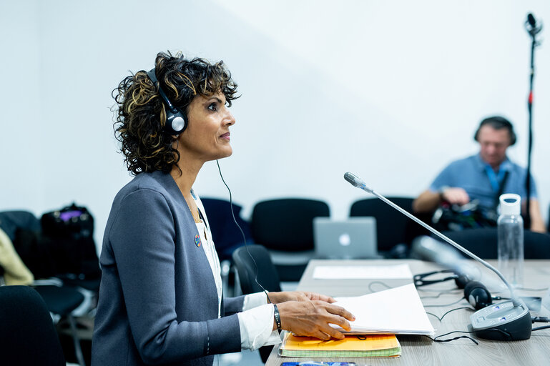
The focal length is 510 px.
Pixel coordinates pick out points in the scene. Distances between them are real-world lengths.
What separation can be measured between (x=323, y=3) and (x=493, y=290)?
3.00 meters

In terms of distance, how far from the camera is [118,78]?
4.26 meters

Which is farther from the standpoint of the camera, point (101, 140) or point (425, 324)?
point (101, 140)

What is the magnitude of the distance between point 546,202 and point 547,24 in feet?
4.38

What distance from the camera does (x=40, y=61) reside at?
4.31 meters

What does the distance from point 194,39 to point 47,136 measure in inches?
59.1

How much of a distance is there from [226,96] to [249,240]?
2.47 m

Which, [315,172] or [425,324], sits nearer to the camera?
[425,324]

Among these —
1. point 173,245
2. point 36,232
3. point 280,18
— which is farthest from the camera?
point 280,18

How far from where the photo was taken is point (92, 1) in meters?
4.23

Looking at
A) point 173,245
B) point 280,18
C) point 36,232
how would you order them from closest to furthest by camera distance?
point 173,245, point 36,232, point 280,18

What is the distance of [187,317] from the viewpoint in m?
1.15

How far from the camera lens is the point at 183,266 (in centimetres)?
114

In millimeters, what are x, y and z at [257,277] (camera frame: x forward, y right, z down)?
(1748, -61, 325)

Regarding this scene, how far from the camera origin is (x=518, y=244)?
1807 millimetres

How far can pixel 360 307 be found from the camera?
4.27ft

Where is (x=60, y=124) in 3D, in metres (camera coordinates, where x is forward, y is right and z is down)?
(4.29, -1.81, -0.50)

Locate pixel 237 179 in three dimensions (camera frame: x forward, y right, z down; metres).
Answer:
(4.18, -0.31, -0.03)

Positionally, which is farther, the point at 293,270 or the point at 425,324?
the point at 293,270

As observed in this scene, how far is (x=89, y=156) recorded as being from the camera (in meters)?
4.26

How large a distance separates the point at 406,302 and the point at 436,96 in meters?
2.96

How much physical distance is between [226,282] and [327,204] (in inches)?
37.4

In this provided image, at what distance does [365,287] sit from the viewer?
1716 millimetres
